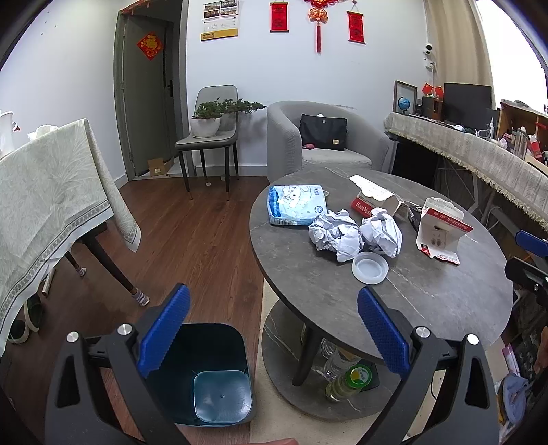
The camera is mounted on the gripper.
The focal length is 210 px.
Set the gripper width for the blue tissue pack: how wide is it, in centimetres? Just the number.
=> 8
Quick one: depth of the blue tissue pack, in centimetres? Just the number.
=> 28
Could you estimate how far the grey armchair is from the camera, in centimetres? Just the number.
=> 117
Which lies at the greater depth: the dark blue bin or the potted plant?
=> potted plant
